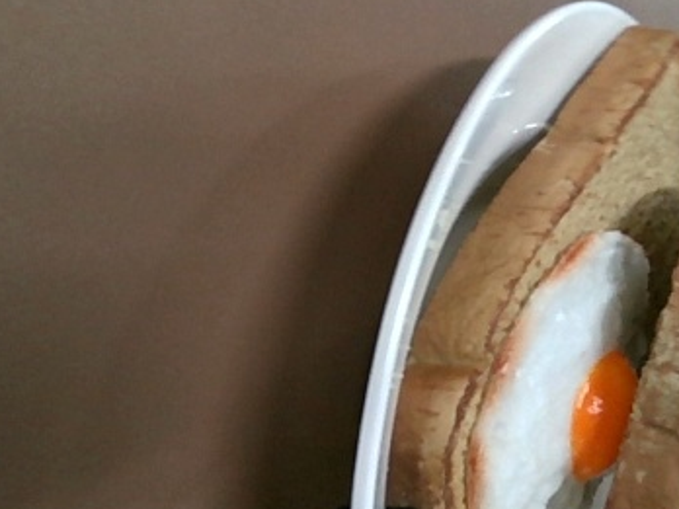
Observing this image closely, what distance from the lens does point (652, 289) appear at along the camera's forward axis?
207mm

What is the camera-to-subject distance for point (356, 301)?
169 millimetres

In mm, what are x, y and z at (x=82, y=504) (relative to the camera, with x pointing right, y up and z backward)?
(-39, -39, -120)

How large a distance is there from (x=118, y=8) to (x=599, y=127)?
116 mm

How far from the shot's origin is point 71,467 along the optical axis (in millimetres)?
118

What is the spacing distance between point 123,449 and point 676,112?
164mm

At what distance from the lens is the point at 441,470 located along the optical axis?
152 millimetres

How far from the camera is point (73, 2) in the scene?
0.113 metres

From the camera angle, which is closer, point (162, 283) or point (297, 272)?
point (162, 283)

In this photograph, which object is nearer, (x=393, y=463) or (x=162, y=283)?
(x=162, y=283)

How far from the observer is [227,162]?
0.138 m

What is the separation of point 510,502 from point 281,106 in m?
0.101

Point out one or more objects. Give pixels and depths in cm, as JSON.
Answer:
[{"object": "fried egg", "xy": [559, 396], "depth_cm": 17.5}]

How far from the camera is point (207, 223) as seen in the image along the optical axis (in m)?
0.136

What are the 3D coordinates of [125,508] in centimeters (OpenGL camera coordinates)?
(-3.5, -4.1, -12.6)

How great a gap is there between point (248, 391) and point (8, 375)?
4.7 centimetres

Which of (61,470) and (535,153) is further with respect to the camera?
(535,153)

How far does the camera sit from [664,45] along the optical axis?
18.8cm
